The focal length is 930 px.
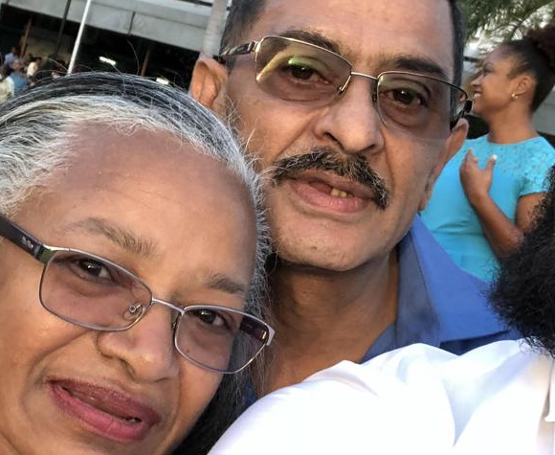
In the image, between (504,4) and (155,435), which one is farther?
(504,4)

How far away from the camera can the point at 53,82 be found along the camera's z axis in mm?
2124

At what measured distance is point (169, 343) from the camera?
5.84ft

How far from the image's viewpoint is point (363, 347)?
2.78 metres

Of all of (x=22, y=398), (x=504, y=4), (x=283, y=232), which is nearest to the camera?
(x=22, y=398)

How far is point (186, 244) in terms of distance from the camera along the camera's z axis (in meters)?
1.82

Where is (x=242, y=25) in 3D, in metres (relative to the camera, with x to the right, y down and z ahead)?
(-0.10, -0.60, 2.78)

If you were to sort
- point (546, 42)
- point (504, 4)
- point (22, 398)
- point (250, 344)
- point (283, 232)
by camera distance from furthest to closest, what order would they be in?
point (504, 4)
point (546, 42)
point (283, 232)
point (250, 344)
point (22, 398)

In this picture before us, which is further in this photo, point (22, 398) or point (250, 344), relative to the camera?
point (250, 344)

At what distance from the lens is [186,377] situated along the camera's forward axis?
6.07 ft

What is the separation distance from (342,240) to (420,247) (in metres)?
0.58

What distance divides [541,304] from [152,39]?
2183 centimetres

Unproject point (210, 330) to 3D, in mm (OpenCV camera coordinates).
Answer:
(-137, 210, 1885)

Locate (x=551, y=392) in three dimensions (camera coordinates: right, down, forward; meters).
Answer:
(0.51, 0.31, 1.76)

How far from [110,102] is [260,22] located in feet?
2.58

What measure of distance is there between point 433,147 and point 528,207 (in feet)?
6.22

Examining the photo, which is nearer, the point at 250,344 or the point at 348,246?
the point at 250,344

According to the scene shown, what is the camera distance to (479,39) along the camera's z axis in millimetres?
17402

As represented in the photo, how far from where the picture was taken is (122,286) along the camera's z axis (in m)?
1.76

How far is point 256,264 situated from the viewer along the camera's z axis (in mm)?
2139

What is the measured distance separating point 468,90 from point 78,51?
840 inches

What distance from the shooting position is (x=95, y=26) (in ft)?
77.4

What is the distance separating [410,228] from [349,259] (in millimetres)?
524
